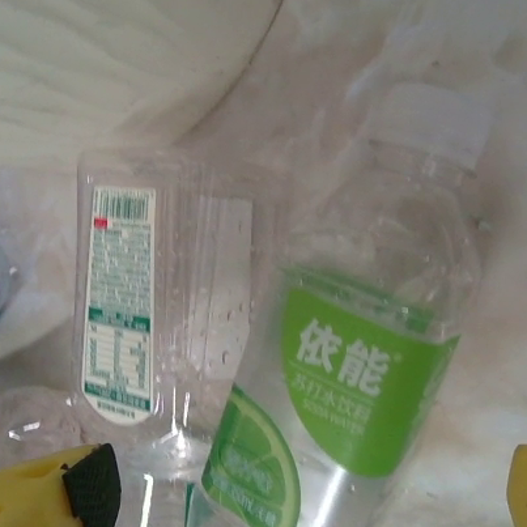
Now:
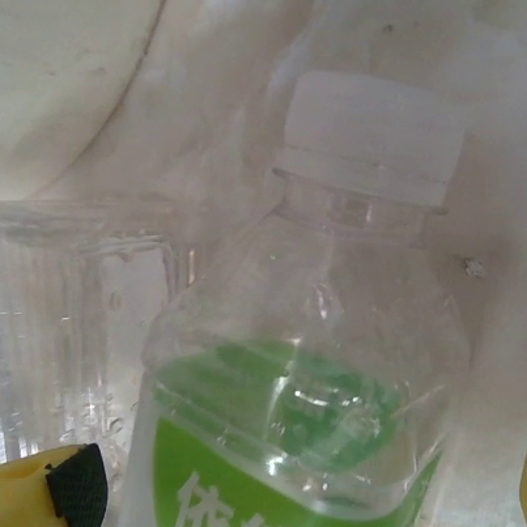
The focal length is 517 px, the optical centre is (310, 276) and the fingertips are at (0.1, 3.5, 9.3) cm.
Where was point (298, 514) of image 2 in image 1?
[386, 336]
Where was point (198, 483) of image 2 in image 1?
[317, 325]
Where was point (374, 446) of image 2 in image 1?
[433, 298]
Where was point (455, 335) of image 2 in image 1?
[475, 256]
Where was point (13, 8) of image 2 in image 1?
[187, 23]
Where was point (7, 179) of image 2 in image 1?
[138, 144]
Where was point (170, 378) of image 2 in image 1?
[299, 261]
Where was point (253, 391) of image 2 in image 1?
[358, 264]
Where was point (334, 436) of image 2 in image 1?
[410, 287]
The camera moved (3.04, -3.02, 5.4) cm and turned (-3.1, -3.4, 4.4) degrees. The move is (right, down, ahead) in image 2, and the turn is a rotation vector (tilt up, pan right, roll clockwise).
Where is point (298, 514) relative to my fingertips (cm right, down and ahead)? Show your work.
Same point in image 1: (386, 336)
Lens distortion: small
With the camera's turn undone = (386, 336) rotated by (3.1, 3.4, -4.4) degrees = (421, 301)
Parallax in y = 301 − 514 = -213 px
Pixels from centre = 301 − 276 = 25 px
Depth = (focal length × move down − pixels from centre × move ahead) / parallax = (517 × (-3.02) − 25 × 5.4) / (-213) = (-1561.34 − 135) / (-213) = -1696.34 / (-213) = 8.0 cm
Right of the camera = (x − centre x) × depth / focal length = (298 − 310) × 8.0 / 517 = -0.2 cm
Down from the camera = (y − centre y) × depth / focal length = (514 − 276) × 8.0 / 517 = 3.7 cm
Offset = (right, down, depth) − fingertips = (-0.2, 3.7, 8.0) − (0.1, 3.5, 9.3) = (-0.3, 0.2, -1.3) cm
Between the fingers? yes
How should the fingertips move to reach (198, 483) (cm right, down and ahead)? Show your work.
Same point in image 1: (317, 325)
Lens distortion: small
With the camera's turn undone = (317, 325) rotated by (3.1, 3.4, -4.4) degrees = (350, 295)
Parallax in y = 295 − 483 = -188 px
Pixels from centre = 295 − 276 = 19 px
Depth = (focal length × move down − pixels from centre × move ahead) / parallax = (517 × (-3.02) − 19 × 5.4) / (-188) = (-1561.34 − 102.6) / (-188) = -1663.94 / (-188) = 8.9 cm
Right of the camera = (x − centre x) × depth / focal length = (198 − 310) × 8.9 / 517 = -1.9 cm
Down from the camera = (y − centre y) × depth / focal length = (483 − 276) × 8.9 / 517 = 3.6 cm
Offset = (right, down, depth) − fingertips = (-1.9, 3.6, 8.9) − (0.1, 3.5, 9.3) = (-2.0, 0.1, -0.4) cm
Between the fingers? yes
